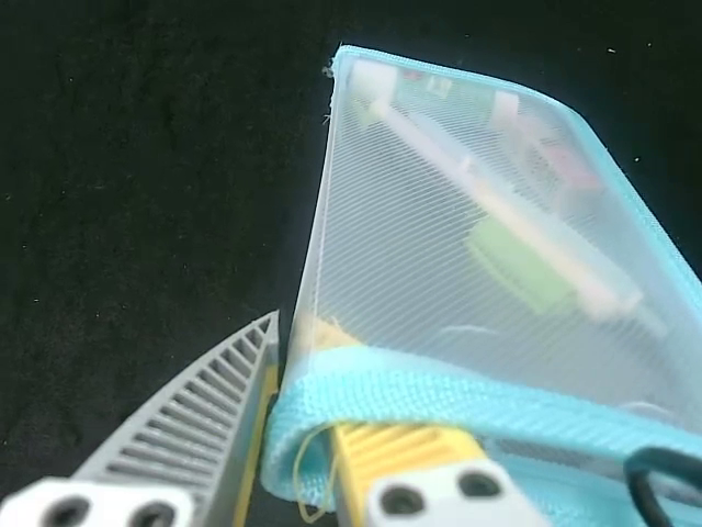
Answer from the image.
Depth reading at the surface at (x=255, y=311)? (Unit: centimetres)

about 26 cm

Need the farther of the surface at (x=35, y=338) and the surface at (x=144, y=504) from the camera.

the surface at (x=35, y=338)

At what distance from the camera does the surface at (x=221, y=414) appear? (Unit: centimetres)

about 10 cm

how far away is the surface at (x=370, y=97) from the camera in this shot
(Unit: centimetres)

about 25 cm

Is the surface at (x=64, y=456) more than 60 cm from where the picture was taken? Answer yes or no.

no

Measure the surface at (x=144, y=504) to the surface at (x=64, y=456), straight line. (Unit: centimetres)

about 23 cm

